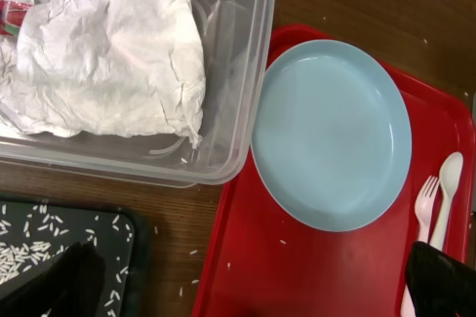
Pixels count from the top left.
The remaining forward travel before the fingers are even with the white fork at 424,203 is 9 inches.
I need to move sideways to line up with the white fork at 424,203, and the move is 7 inches to the right.
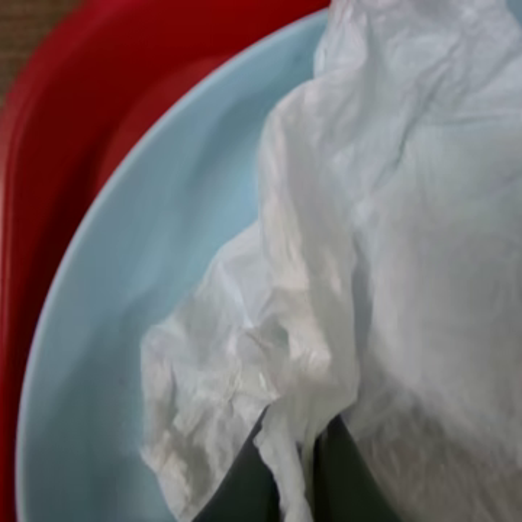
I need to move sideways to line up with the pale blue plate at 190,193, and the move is 1 inch to the left.
